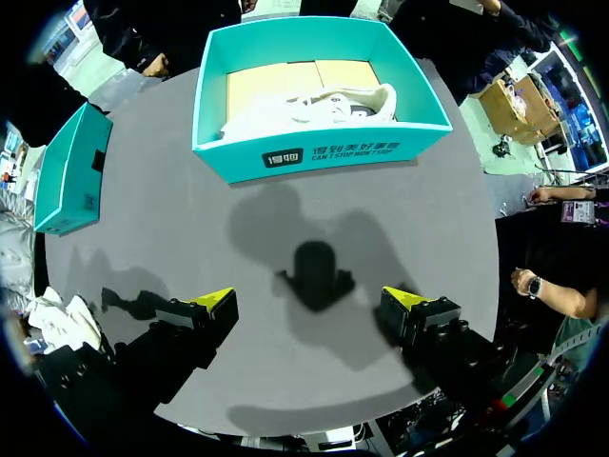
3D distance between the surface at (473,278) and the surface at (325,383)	0.41 m
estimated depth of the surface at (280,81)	0.36 m
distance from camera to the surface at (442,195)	0.37 m
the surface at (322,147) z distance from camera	0.26 m
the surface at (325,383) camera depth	0.30 m
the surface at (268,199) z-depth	0.34 m
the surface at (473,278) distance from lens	0.35 m
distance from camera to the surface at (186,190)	0.33 m
